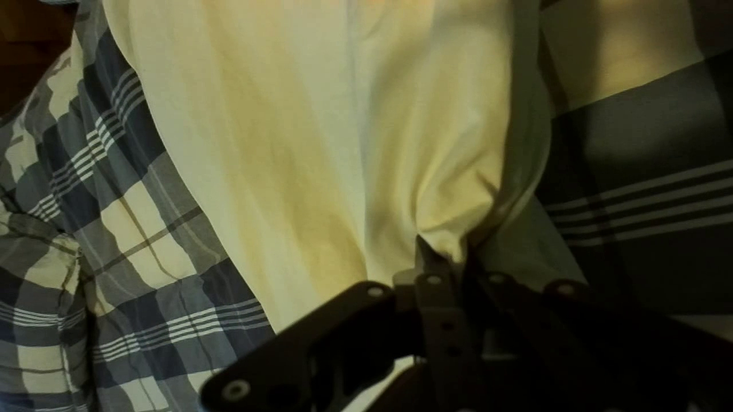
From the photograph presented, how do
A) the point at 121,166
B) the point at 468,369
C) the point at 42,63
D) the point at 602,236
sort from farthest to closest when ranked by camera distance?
the point at 42,63 > the point at 121,166 > the point at 602,236 > the point at 468,369

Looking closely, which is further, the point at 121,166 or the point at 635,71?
the point at 121,166

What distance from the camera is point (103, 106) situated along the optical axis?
1.841 ft

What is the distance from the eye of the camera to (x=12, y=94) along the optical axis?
4.741 ft

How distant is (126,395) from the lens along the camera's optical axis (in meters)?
0.913

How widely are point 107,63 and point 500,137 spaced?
1.763ft

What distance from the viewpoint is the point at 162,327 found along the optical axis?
72.6cm

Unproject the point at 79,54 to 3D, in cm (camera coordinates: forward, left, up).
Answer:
(56.6, 39.0, 20.8)

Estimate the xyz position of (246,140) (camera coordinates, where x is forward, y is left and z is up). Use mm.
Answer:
(374, 109, 61)

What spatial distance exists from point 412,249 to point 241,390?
96 mm

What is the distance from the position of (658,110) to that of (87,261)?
876mm

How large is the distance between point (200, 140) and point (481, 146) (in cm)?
33.5

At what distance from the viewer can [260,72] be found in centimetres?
34.8

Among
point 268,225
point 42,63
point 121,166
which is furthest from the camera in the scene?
point 42,63

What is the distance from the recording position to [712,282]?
27.3 centimetres

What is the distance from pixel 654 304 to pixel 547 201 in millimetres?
103

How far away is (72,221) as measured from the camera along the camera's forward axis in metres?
0.729

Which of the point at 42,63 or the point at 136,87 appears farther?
the point at 42,63

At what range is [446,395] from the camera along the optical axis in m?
0.074

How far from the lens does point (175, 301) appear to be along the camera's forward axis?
0.678 meters

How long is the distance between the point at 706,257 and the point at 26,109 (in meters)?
0.971

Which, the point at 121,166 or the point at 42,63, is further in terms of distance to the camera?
the point at 42,63

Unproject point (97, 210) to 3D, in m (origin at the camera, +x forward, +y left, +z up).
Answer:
(0.682, 0.442, -0.003)
